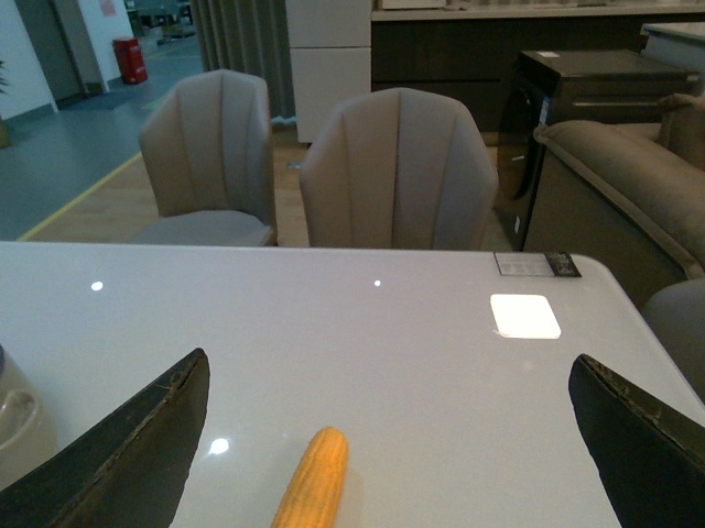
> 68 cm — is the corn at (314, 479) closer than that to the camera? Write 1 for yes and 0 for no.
1
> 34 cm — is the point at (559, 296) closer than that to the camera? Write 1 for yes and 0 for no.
0
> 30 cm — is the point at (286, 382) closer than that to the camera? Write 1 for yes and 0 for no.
0
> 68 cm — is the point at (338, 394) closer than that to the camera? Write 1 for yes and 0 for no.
1
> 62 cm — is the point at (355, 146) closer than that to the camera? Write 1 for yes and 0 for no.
0
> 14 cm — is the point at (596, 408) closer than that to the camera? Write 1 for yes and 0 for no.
1
